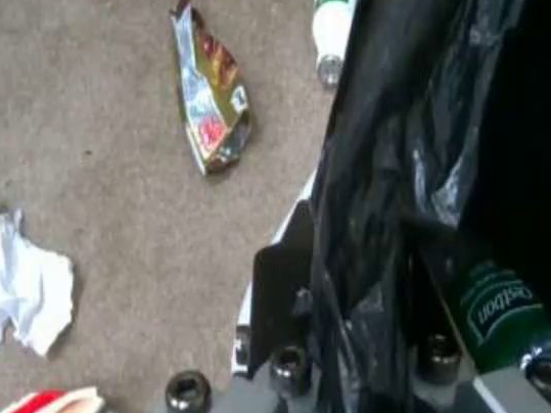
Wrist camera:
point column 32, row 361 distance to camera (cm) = 41.9
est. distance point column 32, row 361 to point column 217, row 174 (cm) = 21.3
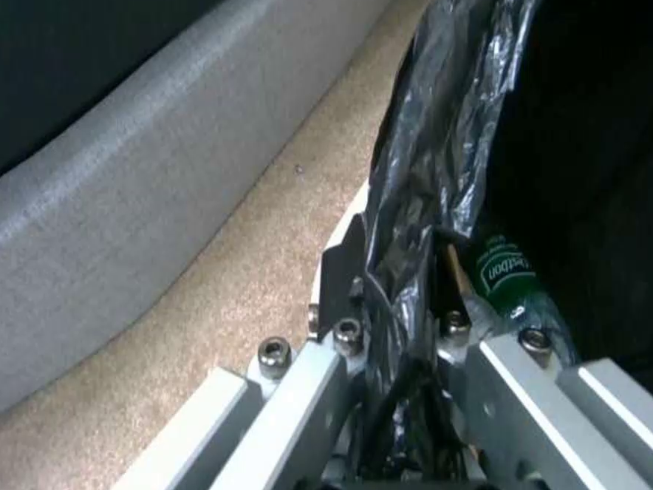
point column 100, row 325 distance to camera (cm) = 39.9
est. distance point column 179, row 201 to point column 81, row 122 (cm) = 11.1
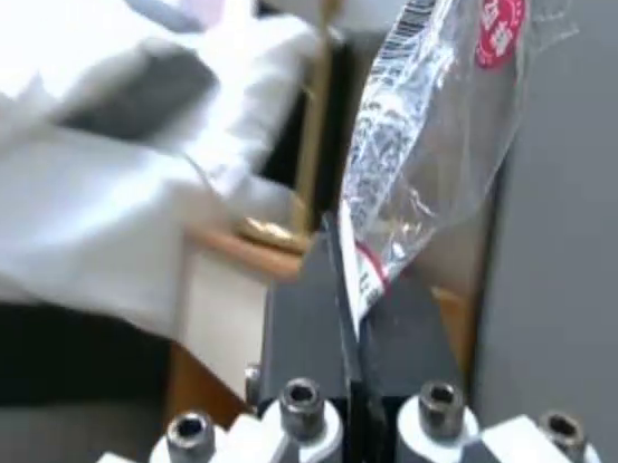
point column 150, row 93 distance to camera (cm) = 99.6
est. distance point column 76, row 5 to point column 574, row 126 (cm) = 77.9
